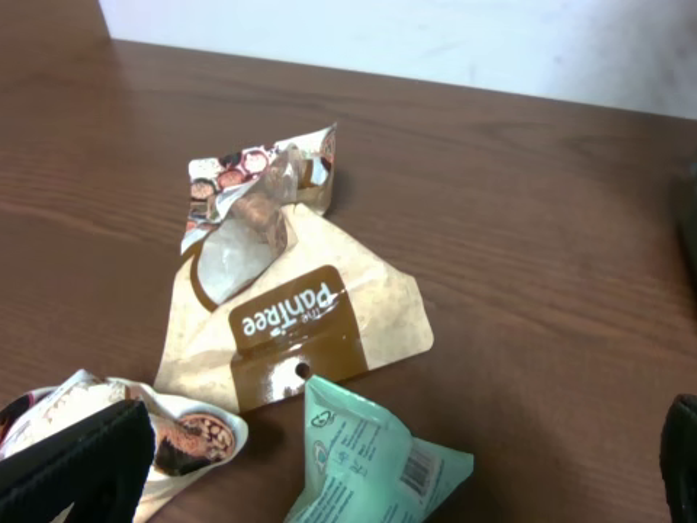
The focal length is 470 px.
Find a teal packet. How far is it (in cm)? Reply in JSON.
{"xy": [382, 477], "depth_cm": 18.4}
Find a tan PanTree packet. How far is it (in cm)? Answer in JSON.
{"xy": [295, 307], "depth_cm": 26.3}
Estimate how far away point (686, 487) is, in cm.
8.5
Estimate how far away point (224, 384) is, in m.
0.243
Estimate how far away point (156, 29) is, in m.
0.622
